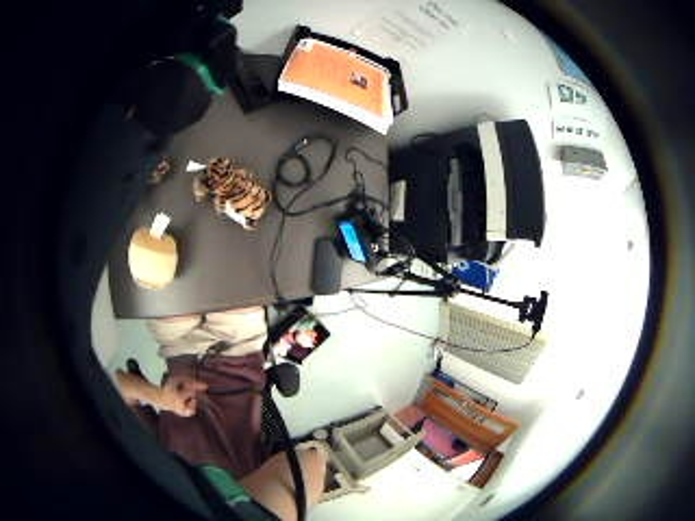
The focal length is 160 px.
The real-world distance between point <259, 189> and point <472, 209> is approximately 849 millimeters.
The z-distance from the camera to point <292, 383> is 381 millimeters.
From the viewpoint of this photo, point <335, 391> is 1420 millimeters away.
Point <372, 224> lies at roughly 360 millimeters from the camera.
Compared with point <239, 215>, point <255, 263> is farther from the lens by 81 millimeters.
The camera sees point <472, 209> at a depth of 661 millimeters.
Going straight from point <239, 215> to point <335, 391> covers 1977 millimeters.
